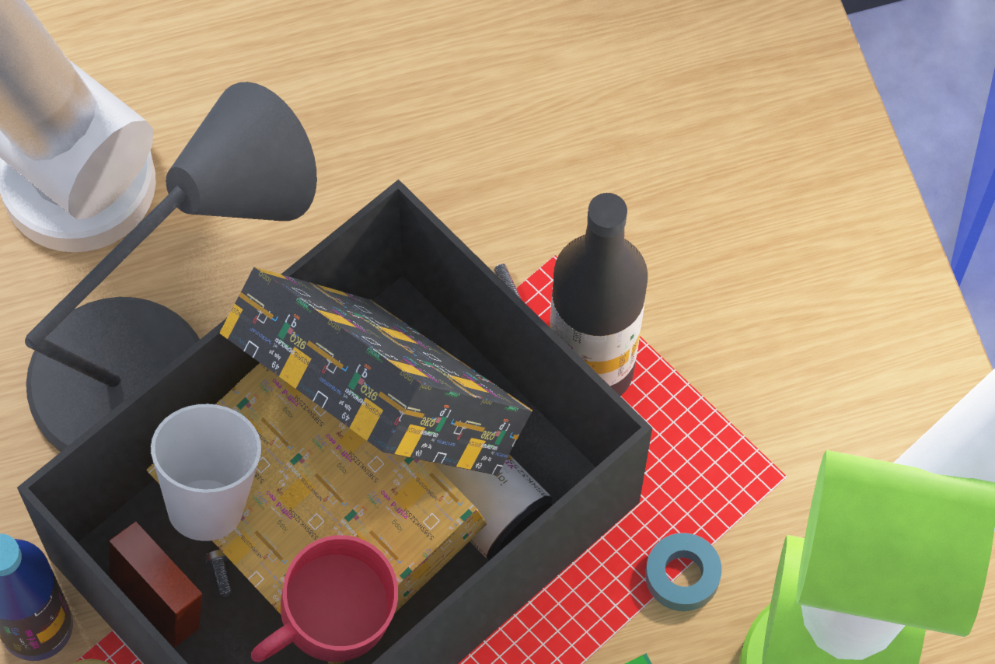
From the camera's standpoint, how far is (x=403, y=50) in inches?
93.32

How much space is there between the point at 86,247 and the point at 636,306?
0.518 m

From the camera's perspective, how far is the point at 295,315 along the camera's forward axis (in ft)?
6.603

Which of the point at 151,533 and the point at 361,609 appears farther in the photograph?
the point at 151,533

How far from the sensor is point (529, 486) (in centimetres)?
212.4

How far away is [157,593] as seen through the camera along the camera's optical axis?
207.6 cm

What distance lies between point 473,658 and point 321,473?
20.5cm

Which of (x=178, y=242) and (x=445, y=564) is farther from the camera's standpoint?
(x=178, y=242)

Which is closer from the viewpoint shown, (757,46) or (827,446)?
(827,446)

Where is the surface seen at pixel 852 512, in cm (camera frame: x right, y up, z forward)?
(22.7, -11.6, 165.2)

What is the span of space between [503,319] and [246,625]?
1.088ft

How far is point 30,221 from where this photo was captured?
2.256 m

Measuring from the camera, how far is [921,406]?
7.320 ft

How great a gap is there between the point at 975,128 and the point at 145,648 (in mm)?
1723

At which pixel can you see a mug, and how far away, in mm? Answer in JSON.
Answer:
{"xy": [334, 600], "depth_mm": 2037}

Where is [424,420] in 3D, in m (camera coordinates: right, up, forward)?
(-0.055, -0.067, 1.963)

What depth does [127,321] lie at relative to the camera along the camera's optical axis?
88.06 inches

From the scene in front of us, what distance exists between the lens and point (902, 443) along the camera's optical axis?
2.217m
